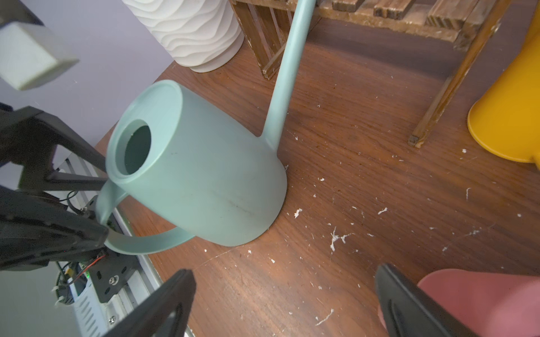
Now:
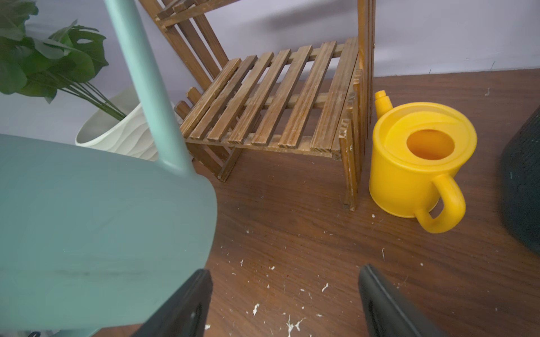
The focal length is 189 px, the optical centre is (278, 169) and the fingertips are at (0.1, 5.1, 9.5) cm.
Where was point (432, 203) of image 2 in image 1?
out of view
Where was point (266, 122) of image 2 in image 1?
out of view
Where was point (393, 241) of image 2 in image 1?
[485, 184]
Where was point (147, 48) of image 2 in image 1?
out of view
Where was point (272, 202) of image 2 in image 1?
[330, 113]
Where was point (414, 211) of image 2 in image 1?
[534, 153]
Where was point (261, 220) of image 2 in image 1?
[315, 129]
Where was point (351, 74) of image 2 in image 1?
out of view
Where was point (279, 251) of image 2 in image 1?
[332, 165]
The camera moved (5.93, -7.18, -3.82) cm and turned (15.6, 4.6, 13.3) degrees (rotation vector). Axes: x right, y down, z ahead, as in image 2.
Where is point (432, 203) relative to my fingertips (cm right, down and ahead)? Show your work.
Match in image 1: out of view, so can't triangulate
Estimated depth: about 23.8 cm
Right of the camera: about 19.3 cm
Down from the camera: about 4.0 cm
Offset = (right, down, depth) - fingertips = (19.3, 4.0, 23.8) - (0.1, 5.1, 9.5) = (19.2, -1.1, 14.3) cm
Is that point where the fingertips would close? no
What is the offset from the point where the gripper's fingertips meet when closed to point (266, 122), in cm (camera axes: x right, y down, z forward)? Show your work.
Match in image 1: out of view, so can't triangulate
Estimated depth: about 24.7 cm
Right of the camera: about -1.6 cm
Down from the camera: about -5.8 cm
Offset = (right, down, depth) - fingertips = (-1.6, -5.8, 24.7) - (0.1, 5.1, 9.5) = (-1.7, -10.9, 15.2) cm
Is that point where the fingertips would close? no
